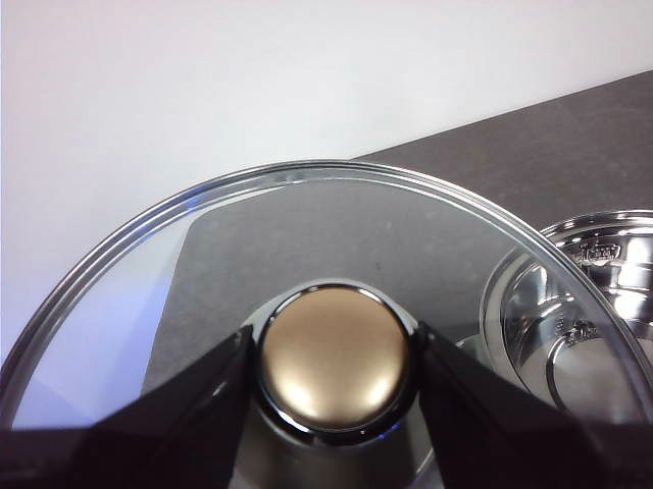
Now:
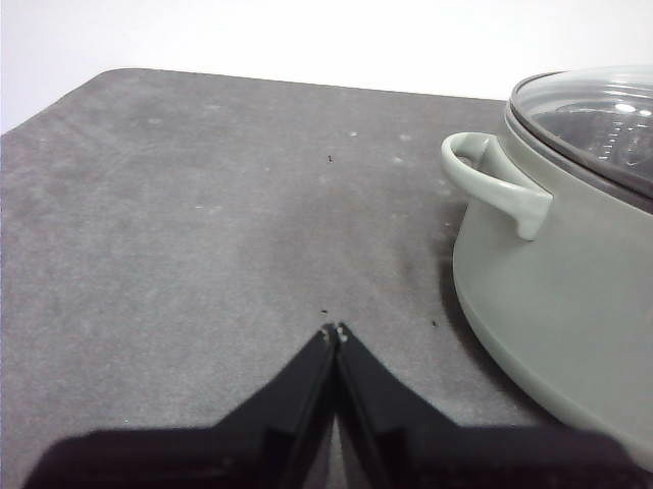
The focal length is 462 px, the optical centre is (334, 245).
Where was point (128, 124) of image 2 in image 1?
[229, 282]
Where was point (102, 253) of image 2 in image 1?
hidden
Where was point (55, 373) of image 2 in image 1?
out of view
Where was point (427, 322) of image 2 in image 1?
hidden
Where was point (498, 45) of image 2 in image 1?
[490, 77]
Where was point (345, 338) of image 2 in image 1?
on the gripper
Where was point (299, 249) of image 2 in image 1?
hidden
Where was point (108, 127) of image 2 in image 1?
[218, 291]
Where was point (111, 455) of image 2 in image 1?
on the gripper
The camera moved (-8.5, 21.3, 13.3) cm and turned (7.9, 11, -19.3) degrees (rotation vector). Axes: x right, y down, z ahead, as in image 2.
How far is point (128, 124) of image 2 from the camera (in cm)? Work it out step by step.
Same point in image 1: (229, 282)
Lens distortion: small
Corrected for the turn = (229, 282) rotated by (-7.9, -11, 19.3) degrees = (111, 295)
Shift in y = 295 − 124 = 171 px
Pixels from centre = 295 − 245 = 50 px
Depth = (focal length × move down − pixels from centre × move ahead) / shift = (462 × 21.3 − 50 × 13.3) / 171 = (9840.6 − 665) / 171 = 9175.6 / 171 = 53.7 cm
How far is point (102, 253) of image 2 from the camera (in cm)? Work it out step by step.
Same point in image 1: hidden, so can't triangulate
Depth by eye ≈ 33.9 cm
